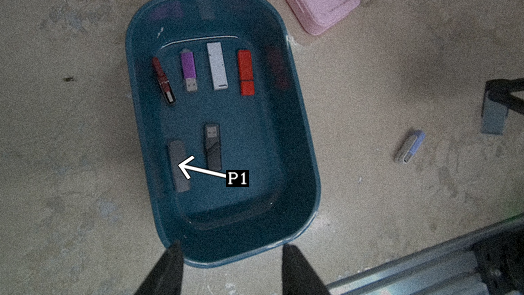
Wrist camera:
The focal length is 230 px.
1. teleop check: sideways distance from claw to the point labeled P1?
0.064 m to the left.
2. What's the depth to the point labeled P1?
0.258 m.
